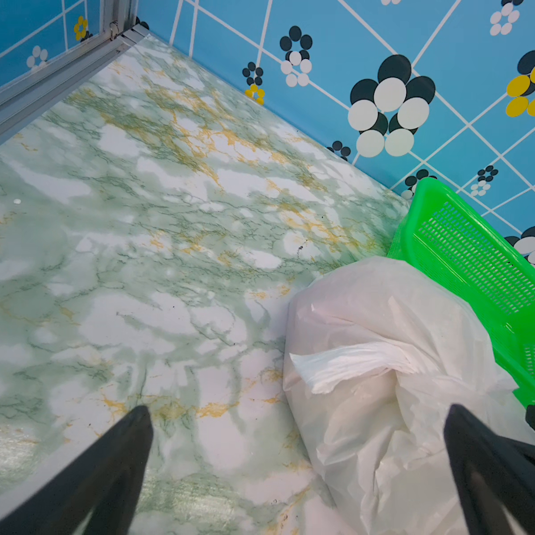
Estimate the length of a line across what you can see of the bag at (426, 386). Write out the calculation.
Actual span: about 17.5 cm
Edges: (307, 453), (492, 351)
Span in the image = sqrt((492 - 307)^2 + (453 - 351)^2) = 211 px
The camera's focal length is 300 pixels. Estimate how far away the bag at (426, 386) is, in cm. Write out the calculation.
Depth = focal length * actual span / span in the image = 300 * 17.5 / 211 = 24.9 cm
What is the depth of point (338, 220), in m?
0.484
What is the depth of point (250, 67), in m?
0.531
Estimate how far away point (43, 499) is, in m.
0.060
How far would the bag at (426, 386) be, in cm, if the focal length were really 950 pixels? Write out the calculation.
Depth = focal length * actual span / span in the image = 950 * 17.5 / 211 = 78.8 cm
